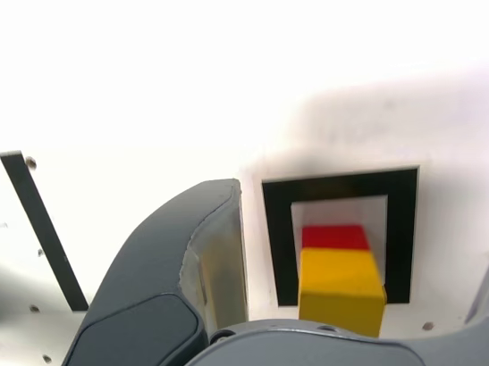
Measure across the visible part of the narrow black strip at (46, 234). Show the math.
True size ≈ 14.7 cm
Endpoints: (9, 153), (82, 310)
Size in the image = √((82 - 9)² + (310 - 153)²) = 173 px
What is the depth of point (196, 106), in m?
0.218
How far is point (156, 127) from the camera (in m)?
0.228
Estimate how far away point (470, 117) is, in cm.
19.6
